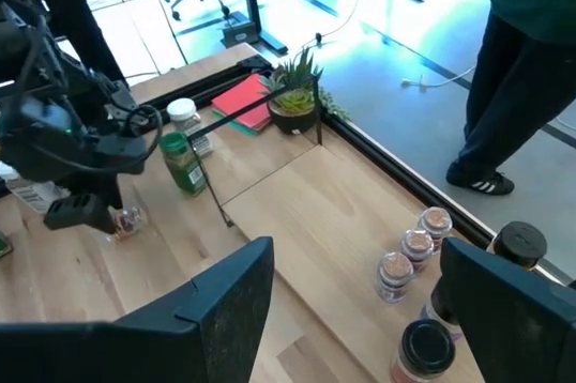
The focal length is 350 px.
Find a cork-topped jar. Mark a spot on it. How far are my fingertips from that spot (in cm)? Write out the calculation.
Where the fingertips would meet: at (360, 250), depth ≈ 10.9 cm
Cork-topped jar: at (417, 244), depth ≈ 40.2 cm
Forward = object depth − fingertip depth = 40.2 − 10.9 = 29.3 cm
Right of the fingertips ≈ 9.4 cm
Down from the fingertips ≈ 4.3 cm
Total distance = √(forward² + right² + down²) = √(29.3² + 9.4² + 4.3²) = 31.1 cm
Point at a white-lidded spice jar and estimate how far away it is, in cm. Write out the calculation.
Position in the image: (435, 221)
Edge pixels: (429, 232), (451, 218)
Span in pixels = √((451 − 429)² + (232 − 218)²) = 26 px
Actual span ≈ 3.1 cm
Depth = focal length × actual span ÷ span in pixels = 350 × 3.1 ÷ 26 = 41.7 cm
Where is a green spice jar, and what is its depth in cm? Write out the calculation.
Position in the image: (178, 154)
Edge pixels: (168, 134), (197, 194)
Span in pixels = √((197 − 168)² + (194 − 134)²) = 67 px
Actual span ≈ 11.0 cm
Depth = focal length × actual span ÷ span in pixels = 350 × 11.0 ÷ 67 = 57.5 cm
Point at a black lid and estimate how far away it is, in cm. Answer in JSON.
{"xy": [520, 245], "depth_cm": 33.4}
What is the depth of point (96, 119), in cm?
61.9
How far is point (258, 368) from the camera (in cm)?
41.7
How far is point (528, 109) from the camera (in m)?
1.113
